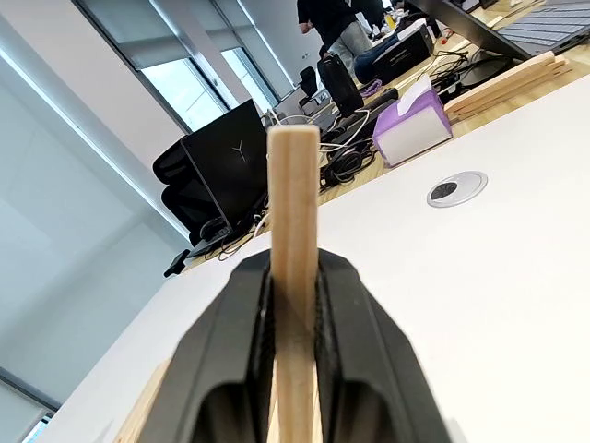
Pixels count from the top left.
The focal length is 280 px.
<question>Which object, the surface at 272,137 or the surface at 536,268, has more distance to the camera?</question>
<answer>The surface at 536,268.</answer>
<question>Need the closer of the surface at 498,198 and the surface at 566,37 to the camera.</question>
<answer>The surface at 498,198.</answer>
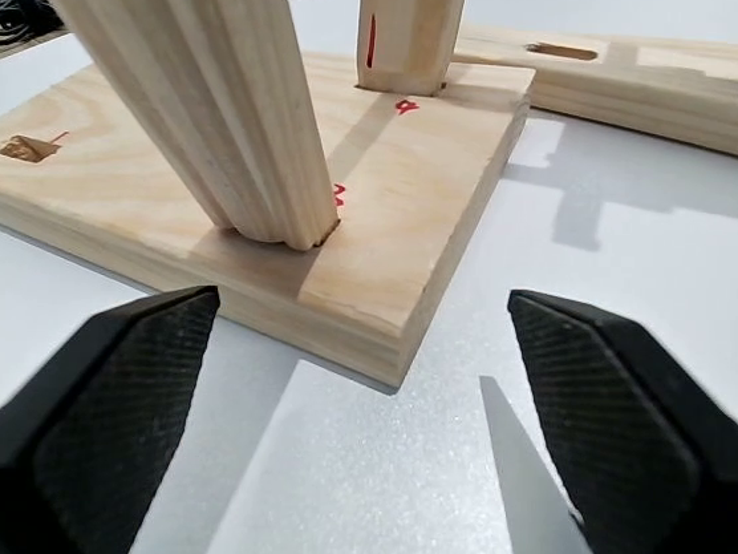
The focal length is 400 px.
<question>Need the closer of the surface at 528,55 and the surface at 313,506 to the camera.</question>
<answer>The surface at 313,506.</answer>
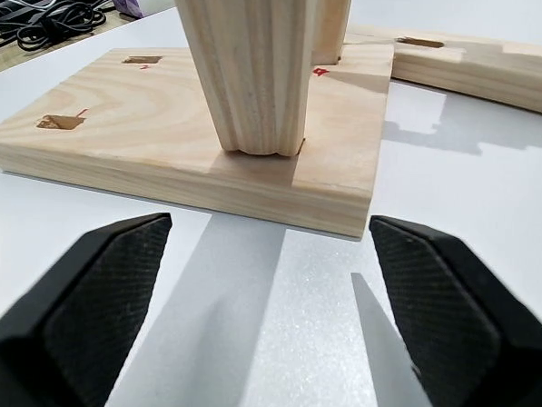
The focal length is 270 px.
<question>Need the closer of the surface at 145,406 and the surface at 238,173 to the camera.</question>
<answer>The surface at 145,406.</answer>
